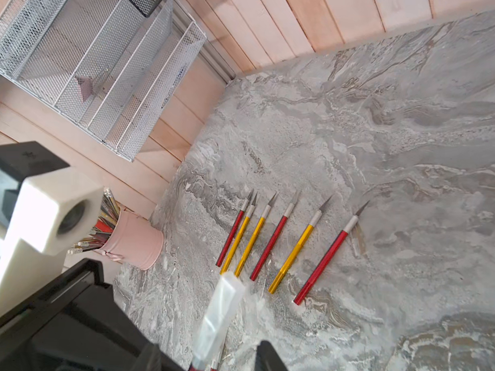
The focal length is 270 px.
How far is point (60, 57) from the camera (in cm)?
56.5
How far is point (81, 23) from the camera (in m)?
0.57
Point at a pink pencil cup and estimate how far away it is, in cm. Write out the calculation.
Location: (135, 243)
Edge pixels: (114, 230), (158, 255)
Size in the image = √((158 − 114)² + (255 − 230)²) = 51 px
Physical size ≈ 11.1 cm
Depth = focal length × physical size / size in the image = 270 × 11.1 / 51 = 58.8 cm
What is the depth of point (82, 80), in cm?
57.4
